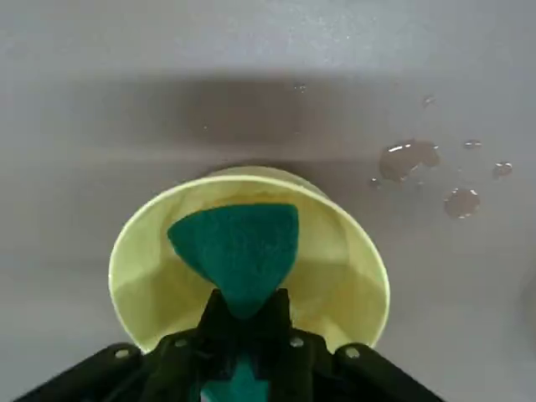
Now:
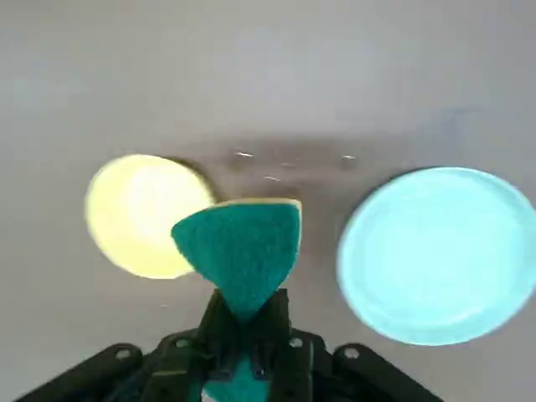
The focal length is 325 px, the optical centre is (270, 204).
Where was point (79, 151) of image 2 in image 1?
[78, 146]
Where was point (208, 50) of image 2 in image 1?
out of view
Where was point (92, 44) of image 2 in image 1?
out of view
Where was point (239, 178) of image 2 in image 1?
[402, 195]
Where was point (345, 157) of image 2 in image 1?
out of view
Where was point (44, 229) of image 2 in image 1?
[20, 289]
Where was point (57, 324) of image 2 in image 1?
out of view
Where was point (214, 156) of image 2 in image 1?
[358, 152]
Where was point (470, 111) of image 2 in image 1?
out of view
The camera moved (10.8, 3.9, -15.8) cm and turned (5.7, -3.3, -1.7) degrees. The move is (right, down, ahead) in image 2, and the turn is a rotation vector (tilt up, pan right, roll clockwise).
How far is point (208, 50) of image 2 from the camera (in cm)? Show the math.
In image 1: out of view, so can't triangulate
Estimated depth ~ 29.0 cm
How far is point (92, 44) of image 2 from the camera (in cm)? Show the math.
In image 1: out of view, so can't triangulate
Estimated depth ~ 29.9 cm
